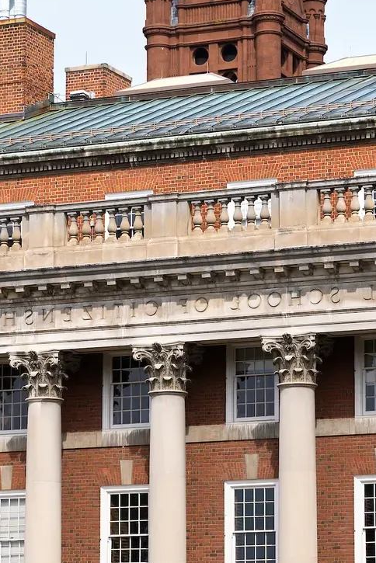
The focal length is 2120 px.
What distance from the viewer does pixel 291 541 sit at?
143 ft

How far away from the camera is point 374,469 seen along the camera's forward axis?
44.9 meters

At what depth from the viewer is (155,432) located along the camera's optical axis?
45.6 m

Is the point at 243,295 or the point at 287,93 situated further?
the point at 287,93

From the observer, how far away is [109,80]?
65550mm

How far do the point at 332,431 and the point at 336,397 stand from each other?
747 mm

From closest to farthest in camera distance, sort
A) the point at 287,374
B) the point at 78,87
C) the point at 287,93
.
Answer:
1. the point at 287,374
2. the point at 287,93
3. the point at 78,87

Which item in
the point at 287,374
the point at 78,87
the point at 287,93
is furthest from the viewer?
the point at 78,87

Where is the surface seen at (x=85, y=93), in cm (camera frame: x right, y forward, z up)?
(-310, 6426, 566)

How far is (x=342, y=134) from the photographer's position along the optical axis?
49.0 m

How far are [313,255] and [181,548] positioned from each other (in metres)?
6.85

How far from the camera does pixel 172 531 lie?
4493 cm

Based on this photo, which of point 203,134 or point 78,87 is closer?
point 203,134

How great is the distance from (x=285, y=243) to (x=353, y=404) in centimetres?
378

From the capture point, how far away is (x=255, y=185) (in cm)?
4607

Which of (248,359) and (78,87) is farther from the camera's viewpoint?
(78,87)

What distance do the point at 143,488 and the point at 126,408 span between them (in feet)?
6.61

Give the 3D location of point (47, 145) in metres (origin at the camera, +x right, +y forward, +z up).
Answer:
(-3.53, 53.32, 3.40)

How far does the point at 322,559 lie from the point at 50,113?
19.4 m

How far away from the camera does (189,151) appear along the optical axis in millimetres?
50739

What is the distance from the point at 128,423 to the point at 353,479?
18.6 feet

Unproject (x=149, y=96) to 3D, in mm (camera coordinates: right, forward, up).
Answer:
(-1063, 59006, 5115)

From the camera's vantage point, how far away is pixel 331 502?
45015 millimetres
